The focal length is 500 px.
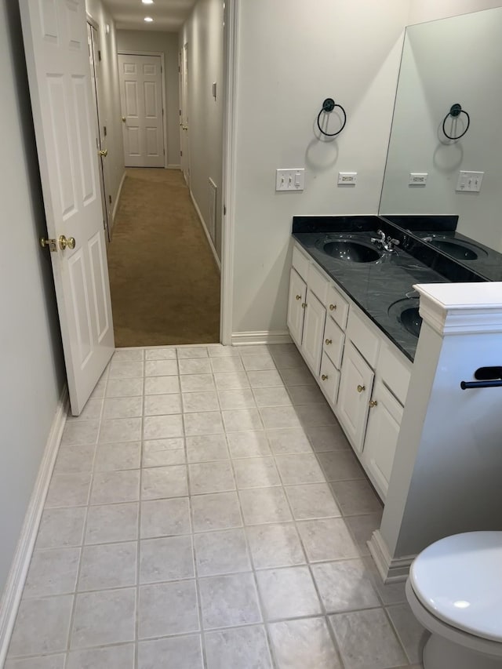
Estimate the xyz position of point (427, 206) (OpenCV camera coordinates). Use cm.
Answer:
(93, -67, 266)

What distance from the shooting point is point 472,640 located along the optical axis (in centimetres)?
121

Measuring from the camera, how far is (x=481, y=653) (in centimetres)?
122

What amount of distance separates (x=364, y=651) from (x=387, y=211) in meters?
2.35

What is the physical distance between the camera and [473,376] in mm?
1453

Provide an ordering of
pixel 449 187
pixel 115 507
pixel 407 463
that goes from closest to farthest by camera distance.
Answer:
pixel 407 463
pixel 115 507
pixel 449 187

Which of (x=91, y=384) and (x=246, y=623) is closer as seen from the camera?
(x=246, y=623)

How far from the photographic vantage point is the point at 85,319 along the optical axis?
8.68 ft

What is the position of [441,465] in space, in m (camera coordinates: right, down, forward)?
(0.60, 0.41, 1.59)

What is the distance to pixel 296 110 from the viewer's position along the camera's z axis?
284 cm

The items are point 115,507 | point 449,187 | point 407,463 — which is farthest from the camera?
point 449,187

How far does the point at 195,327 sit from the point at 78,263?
1292 millimetres

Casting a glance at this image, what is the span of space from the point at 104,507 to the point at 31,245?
113 centimetres

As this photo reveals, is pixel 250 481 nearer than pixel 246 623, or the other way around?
pixel 246 623

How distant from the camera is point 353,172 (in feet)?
10.00

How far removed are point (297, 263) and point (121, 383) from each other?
1.27 meters

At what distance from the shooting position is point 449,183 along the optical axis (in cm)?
245

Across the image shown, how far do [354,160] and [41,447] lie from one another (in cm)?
232

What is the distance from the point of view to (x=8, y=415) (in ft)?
5.62

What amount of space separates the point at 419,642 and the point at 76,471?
150cm

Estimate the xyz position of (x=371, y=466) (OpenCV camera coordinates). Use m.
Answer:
(0.50, 0.55, 2.09)

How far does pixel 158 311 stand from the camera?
3.92 meters

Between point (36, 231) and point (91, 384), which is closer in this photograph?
point (36, 231)
